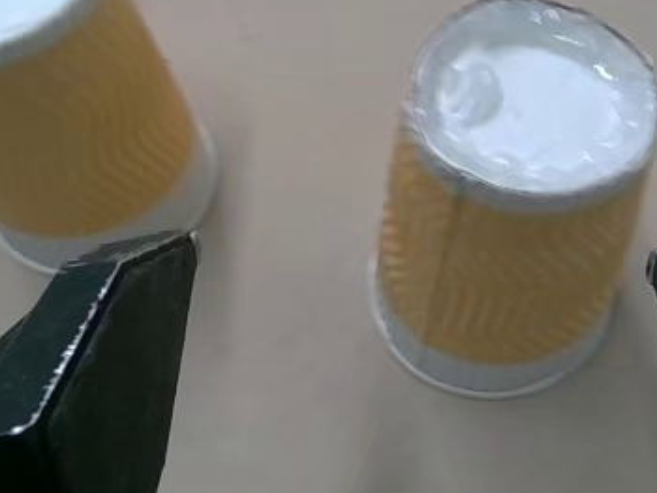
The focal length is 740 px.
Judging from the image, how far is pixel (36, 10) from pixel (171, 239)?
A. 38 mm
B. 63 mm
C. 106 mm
C
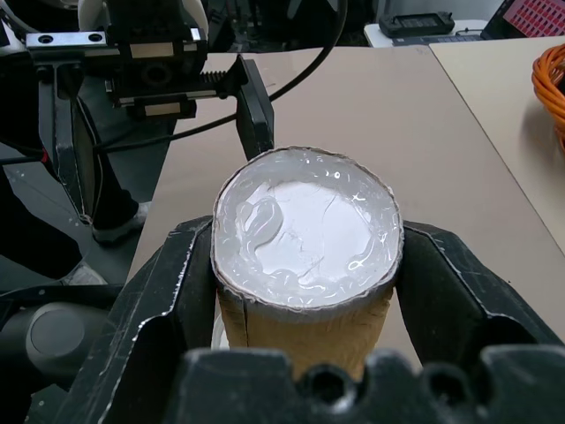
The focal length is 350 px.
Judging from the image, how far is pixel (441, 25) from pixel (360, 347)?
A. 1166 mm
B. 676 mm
A
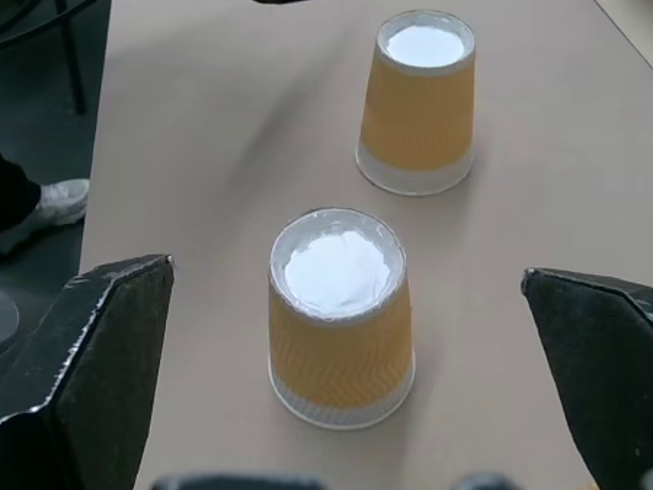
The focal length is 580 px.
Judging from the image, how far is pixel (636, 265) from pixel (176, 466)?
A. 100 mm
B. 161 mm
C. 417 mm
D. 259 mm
D
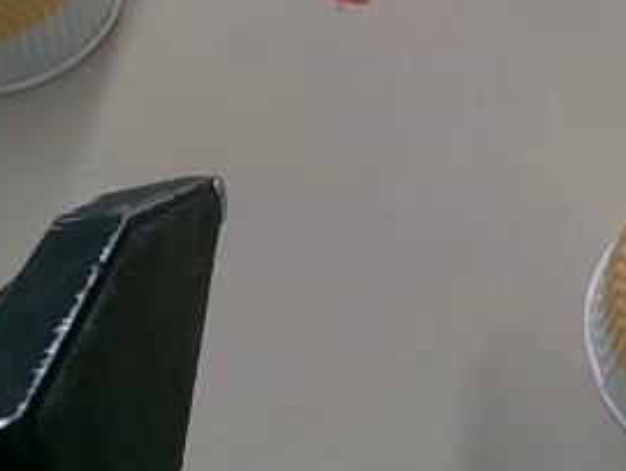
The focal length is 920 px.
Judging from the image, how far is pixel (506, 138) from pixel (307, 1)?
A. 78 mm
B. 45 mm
A
